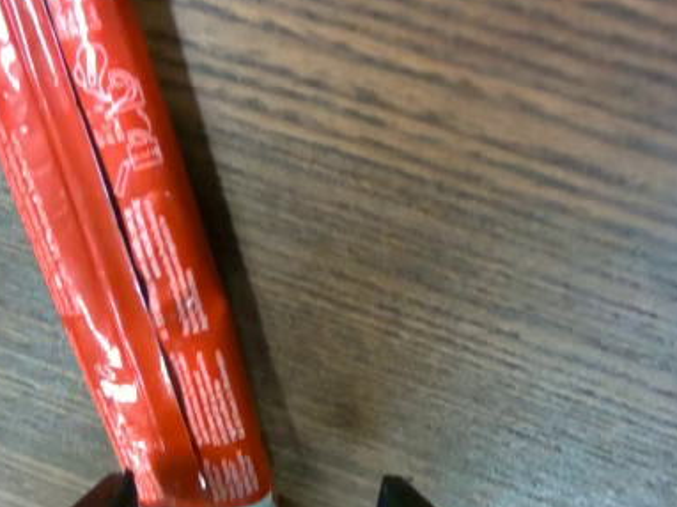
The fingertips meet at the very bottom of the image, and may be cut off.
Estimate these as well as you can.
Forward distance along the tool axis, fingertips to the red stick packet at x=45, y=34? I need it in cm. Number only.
1.5

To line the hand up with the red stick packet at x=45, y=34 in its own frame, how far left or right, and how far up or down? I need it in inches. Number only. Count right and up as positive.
-1.1, 2.8

